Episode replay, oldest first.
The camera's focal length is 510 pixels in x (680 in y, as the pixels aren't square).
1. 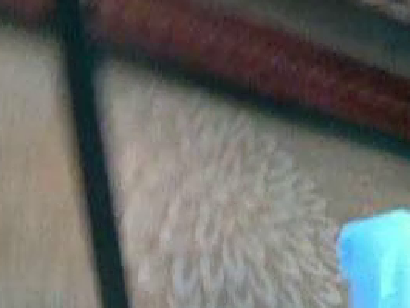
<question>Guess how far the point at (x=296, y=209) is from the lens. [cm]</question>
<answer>88.5</answer>
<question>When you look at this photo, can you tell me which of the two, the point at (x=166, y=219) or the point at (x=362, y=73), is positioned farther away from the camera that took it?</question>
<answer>point at (x=362, y=73)</answer>
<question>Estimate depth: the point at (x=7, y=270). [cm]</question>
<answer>56.1</answer>
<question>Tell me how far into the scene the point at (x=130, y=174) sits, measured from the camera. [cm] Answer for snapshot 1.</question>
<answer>75.7</answer>
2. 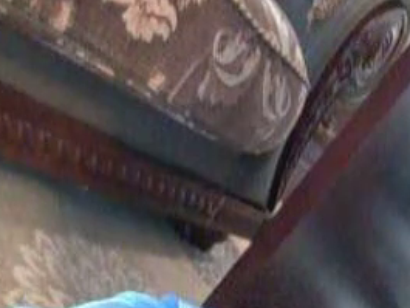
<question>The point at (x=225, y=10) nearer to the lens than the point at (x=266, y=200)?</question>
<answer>Yep</answer>
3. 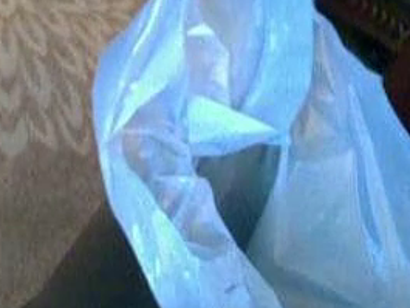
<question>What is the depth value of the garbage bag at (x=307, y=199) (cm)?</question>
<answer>39.0</answer>
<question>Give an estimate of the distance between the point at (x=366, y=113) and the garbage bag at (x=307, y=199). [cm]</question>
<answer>6.3</answer>
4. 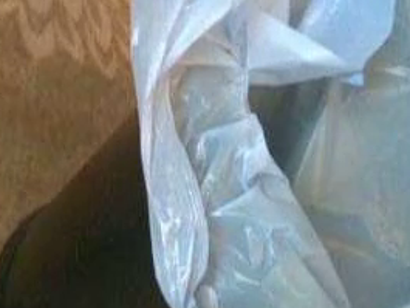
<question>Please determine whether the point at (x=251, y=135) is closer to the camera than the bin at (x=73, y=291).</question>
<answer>Yep</answer>
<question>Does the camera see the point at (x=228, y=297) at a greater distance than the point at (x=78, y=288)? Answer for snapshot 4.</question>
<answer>Nope</answer>
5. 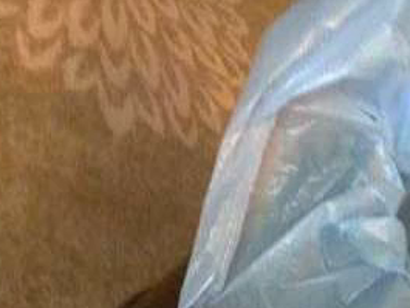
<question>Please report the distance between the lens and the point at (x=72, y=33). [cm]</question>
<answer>52.3</answer>
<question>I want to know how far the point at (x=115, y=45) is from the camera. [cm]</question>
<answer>55.9</answer>
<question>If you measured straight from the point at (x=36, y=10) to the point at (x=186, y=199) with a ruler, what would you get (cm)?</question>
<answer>21.3</answer>
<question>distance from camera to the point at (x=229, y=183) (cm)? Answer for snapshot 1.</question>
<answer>84.9</answer>
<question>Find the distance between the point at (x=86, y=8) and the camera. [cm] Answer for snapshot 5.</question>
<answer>55.0</answer>
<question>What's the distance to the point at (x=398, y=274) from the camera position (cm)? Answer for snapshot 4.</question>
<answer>31.6</answer>
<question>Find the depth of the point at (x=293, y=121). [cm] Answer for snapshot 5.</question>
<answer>21.2</answer>
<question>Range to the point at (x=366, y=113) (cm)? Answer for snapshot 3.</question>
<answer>38.5</answer>
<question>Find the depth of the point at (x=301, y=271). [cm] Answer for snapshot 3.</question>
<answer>38.7</answer>
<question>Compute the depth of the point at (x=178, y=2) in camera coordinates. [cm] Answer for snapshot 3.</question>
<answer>31.5</answer>
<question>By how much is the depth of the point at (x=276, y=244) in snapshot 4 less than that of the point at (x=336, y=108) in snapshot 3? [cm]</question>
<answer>17.7</answer>
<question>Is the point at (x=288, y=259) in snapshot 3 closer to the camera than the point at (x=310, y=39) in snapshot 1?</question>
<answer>Yep</answer>
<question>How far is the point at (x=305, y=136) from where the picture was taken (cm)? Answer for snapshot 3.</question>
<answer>39.1</answer>
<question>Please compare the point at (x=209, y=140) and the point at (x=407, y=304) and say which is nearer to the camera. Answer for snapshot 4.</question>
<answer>point at (x=209, y=140)</answer>
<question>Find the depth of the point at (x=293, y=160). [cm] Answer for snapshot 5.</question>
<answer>21.2</answer>
